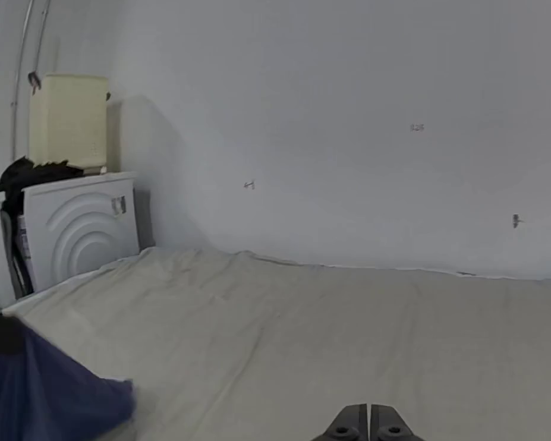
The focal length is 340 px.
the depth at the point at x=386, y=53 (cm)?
102.4 cm.
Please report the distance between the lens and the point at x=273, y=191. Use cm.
131.3 cm.
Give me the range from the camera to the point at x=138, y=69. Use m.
1.662 m.
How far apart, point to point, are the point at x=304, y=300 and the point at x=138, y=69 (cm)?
155.7 cm.
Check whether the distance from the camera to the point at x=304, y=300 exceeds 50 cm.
Yes.
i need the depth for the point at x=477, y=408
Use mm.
347 mm.
